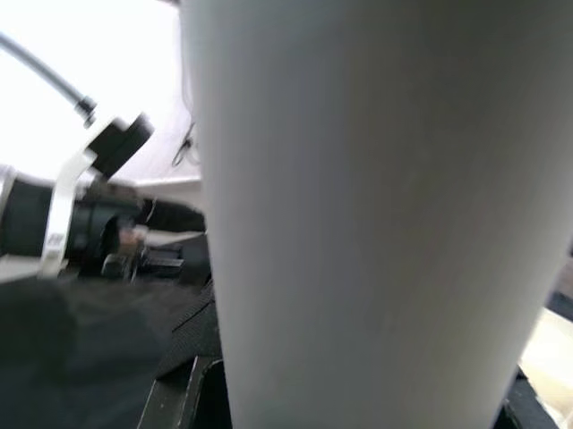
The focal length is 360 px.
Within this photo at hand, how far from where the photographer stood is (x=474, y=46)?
0.126 ft

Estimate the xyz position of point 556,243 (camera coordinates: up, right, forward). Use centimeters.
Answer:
(-0.5, 3.8, 5.1)

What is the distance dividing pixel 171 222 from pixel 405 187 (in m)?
0.256

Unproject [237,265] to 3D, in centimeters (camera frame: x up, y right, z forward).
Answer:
(-0.9, -0.8, 5.6)

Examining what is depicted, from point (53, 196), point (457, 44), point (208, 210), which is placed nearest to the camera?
point (457, 44)

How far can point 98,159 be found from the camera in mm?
210

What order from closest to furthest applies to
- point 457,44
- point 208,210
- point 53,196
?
point 457,44
point 208,210
point 53,196

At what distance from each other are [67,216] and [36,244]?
0.068ft

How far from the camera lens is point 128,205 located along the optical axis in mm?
225

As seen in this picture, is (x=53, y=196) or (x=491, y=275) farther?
(x=53, y=196)

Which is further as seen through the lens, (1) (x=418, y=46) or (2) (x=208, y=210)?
(2) (x=208, y=210)

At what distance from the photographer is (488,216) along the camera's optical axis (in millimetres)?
45

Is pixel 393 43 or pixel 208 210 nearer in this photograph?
pixel 393 43

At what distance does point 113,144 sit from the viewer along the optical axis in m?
0.211

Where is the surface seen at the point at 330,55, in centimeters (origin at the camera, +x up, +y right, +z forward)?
(1.7, 0.5, 4.0)

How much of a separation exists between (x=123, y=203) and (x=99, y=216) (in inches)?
0.72

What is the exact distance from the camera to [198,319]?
7.6 centimetres

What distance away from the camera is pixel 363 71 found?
40 millimetres

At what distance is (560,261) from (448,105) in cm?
3.3

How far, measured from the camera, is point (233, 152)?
0.162 feet

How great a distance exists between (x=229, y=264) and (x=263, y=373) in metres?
0.019

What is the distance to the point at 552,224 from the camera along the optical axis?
4.9cm
